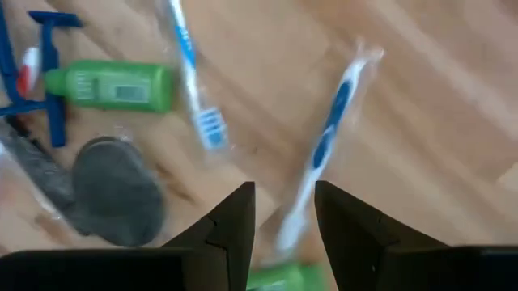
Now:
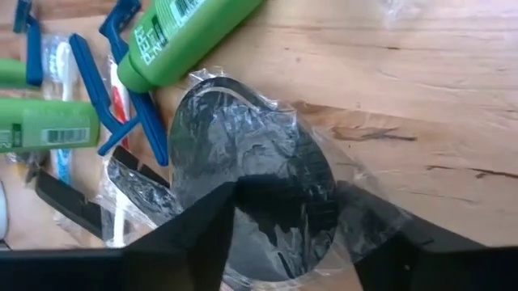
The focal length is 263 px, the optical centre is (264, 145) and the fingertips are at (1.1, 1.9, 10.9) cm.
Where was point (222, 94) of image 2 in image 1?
[127, 153]
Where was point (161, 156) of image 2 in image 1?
[57, 141]
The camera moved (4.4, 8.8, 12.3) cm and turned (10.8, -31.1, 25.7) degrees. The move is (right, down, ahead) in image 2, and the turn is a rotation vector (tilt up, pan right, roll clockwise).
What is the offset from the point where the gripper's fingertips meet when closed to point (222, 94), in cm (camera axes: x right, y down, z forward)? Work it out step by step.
Same point in image 1: (127, 153)
Lens distortion: small
Without the rotation = (127, 153) rotated by (-10.8, 31.1, -25.7) degrees = (301, 224)
Parallax in y = 224 - 94 = 130 px
Pixels from centre = 224 - 145 = 79 px
Depth = (focal length * move down - pixels from centre * move ahead) / parallax = (263 * 8.8 - 79 * 12.3) / 130 = (2314.4 - 971.7) / 130 = 1342.7 / 130 = 10.3 cm
Right of the camera = (x - centre x) * depth / focal length = (222 - 264) * 10.3 / 263 = -1.6 cm
Down from the camera = (y - centre y) * depth / focal length = (94 - 145) * 10.3 / 263 = -2.0 cm
From the fingertips = (right, down, depth) - fingertips = (-1.6, -2.0, 10.3) - (1.1, 1.9, 10.9) = (-2.7, -3.9, -0.6) cm
Is that point where the fingertips would close? no
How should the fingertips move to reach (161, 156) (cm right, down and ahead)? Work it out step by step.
Same point in image 1: (57, 141)
Lens distortion: small
Without the rotation = (57, 141) rotated by (-10.8, 31.1, -25.7) degrees = (249, 233)
Parallax in x = 249 - 161 = 88 px
Pixels from centre = 249 - 264 = -15 px
Depth = (focal length * move right - pixels from centre * move ahead) / parallax = (263 * 4.4 - (-15) * 12.3) / 88 = (1157.2 - (-184.5)) / 88 = 1341.7 / 88 = 15.2 cm
Right of the camera = (x - centre x) * depth / focal length = (161 - 264) * 15.2 / 263 = -6.0 cm
Down from the camera = (y - centre y) * depth / focal length = (156 - 145) * 15.2 / 263 = 0.6 cm
From the fingertips = (right, down, depth) - fingertips = (-6.0, 0.6, 15.2) - (1.1, 1.9, 10.9) = (-7.1, -1.3, 4.3) cm
Is that point where the fingertips would close? no
